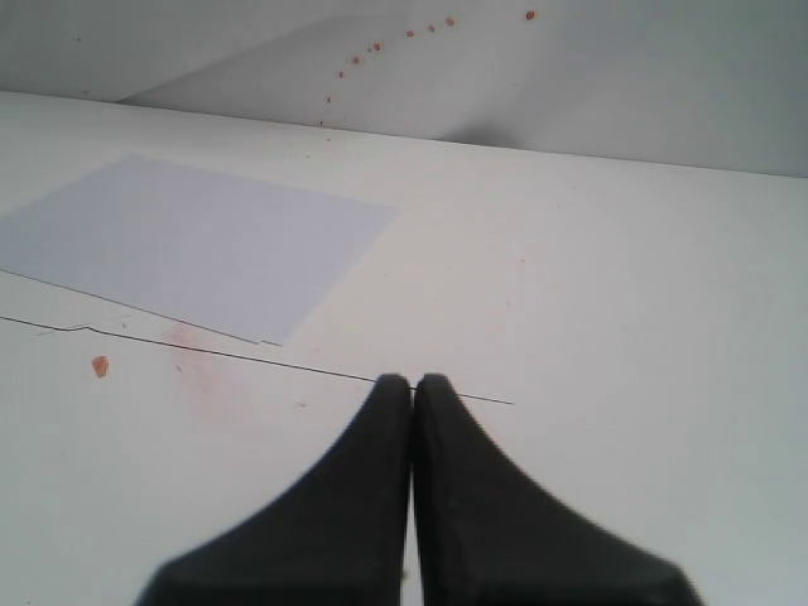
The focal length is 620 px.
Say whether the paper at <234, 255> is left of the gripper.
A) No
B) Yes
B
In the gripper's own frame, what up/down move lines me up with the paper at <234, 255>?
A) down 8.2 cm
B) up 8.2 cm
A
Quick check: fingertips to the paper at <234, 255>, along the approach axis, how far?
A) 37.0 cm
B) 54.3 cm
A
